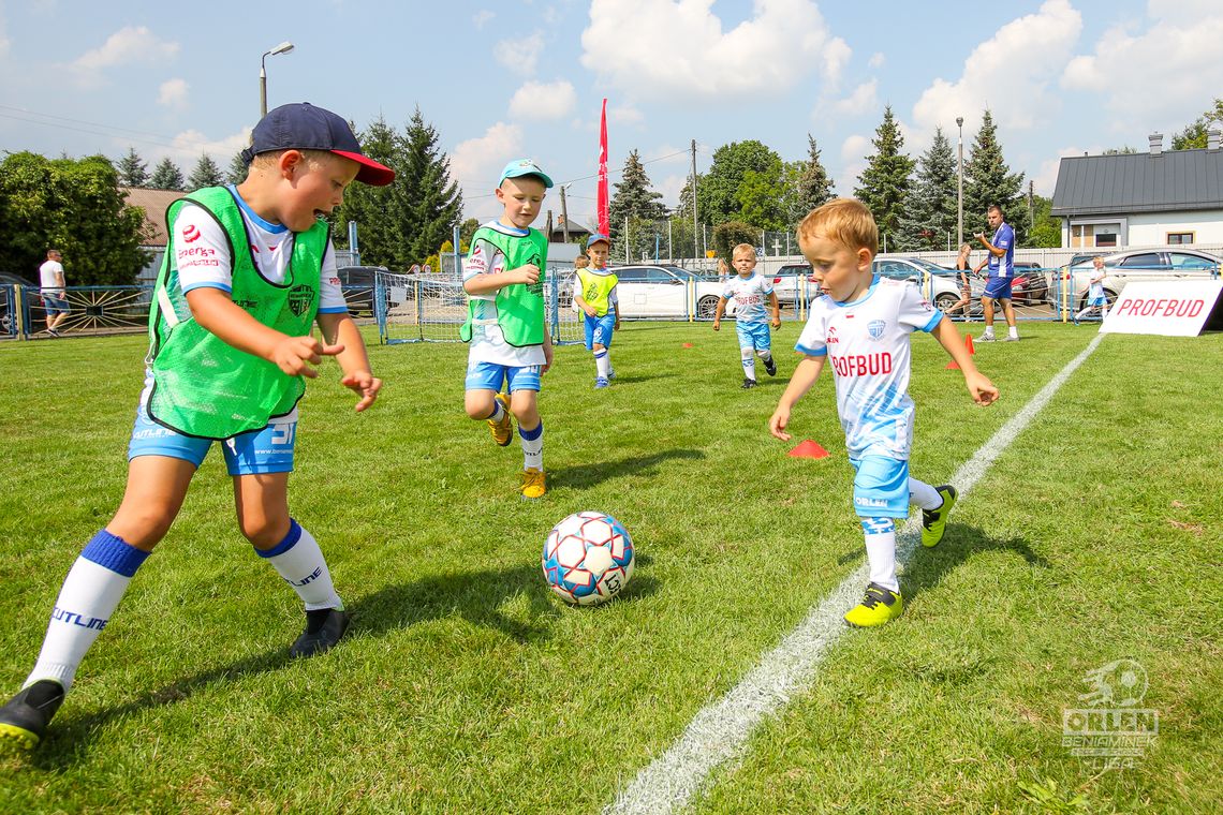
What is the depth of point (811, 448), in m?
6.270
